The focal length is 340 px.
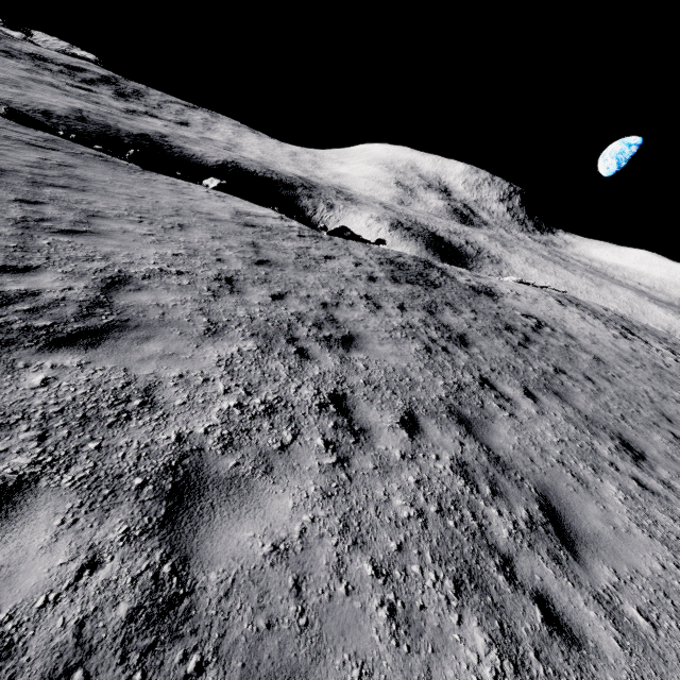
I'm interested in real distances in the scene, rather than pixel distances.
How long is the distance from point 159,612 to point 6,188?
32.6 feet

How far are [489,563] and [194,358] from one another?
3.81 meters

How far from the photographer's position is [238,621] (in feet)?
6.45

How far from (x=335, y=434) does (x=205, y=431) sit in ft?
4.53

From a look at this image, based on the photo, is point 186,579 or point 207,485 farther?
point 207,485

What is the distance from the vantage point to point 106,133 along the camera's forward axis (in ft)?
246

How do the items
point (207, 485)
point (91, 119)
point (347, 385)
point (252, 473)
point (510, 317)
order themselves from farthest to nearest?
point (91, 119)
point (510, 317)
point (347, 385)
point (252, 473)
point (207, 485)

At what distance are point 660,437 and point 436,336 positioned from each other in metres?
5.40

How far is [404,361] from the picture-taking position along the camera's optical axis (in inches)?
262

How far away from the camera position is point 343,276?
1102 centimetres

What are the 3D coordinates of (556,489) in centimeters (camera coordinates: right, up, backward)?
(287, -198, -452)

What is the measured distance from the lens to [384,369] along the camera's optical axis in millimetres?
5965

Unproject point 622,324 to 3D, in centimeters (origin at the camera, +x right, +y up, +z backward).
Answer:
(2009, 110, -2422)

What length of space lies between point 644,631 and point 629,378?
1124cm

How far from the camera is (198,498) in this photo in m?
2.56

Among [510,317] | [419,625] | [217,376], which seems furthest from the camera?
[510,317]

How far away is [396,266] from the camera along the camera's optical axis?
619 inches

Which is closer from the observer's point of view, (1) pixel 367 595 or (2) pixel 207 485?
(1) pixel 367 595

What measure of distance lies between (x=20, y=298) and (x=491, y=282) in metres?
22.7

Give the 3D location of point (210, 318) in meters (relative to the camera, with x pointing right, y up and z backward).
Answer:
(-2.05, 0.35, -5.41)

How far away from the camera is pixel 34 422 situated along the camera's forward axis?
2684mm

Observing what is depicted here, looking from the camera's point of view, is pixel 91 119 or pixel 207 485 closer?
pixel 207 485

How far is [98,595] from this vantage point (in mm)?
1850
